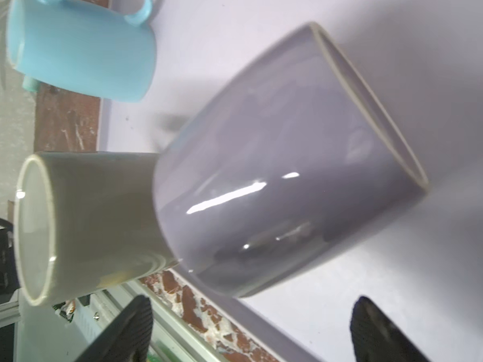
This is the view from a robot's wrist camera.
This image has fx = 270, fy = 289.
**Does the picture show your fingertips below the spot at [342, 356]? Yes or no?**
no

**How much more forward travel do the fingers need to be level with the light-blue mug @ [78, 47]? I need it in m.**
0.184m

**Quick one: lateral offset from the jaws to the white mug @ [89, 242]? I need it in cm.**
left by 7.7cm

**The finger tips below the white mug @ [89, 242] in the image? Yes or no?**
yes

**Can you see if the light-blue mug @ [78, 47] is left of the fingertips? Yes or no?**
yes

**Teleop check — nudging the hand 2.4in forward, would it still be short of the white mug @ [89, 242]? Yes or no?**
no

